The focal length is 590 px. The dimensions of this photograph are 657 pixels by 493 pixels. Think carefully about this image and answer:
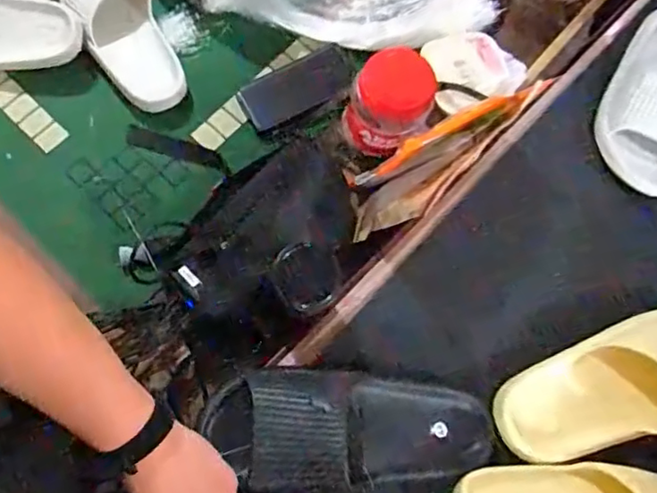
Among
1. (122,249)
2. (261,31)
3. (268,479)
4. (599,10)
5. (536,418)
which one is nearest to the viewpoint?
(268,479)

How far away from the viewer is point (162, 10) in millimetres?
808

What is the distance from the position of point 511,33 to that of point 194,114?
50.2cm

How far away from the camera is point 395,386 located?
0.578 metres

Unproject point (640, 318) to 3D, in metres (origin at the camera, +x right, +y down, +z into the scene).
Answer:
(0.310, 0.072, 0.652)

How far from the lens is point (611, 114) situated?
0.720 meters

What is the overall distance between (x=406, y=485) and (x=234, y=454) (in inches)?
6.16

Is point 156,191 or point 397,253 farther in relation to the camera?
point 156,191

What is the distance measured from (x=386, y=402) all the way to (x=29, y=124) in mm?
559

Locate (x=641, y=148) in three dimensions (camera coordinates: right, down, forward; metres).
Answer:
(0.339, -0.109, 0.707)

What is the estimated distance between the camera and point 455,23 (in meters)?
0.848

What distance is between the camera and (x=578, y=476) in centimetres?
57.3

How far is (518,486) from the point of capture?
56.7 centimetres

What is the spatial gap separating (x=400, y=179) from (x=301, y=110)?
16.4 centimetres

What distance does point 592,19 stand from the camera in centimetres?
89.0

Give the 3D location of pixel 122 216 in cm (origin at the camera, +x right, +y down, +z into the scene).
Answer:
(-25.9, -3.8, 71.3)

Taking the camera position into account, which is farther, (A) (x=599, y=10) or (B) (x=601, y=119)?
(A) (x=599, y=10)

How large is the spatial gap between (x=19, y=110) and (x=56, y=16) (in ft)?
0.431

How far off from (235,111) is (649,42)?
48.9 centimetres

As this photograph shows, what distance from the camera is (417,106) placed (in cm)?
70.1

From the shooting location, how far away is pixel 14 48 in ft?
2.326

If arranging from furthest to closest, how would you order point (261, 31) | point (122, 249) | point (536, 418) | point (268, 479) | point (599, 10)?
point (599, 10) → point (261, 31) → point (122, 249) → point (536, 418) → point (268, 479)

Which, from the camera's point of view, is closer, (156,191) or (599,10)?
(156,191)
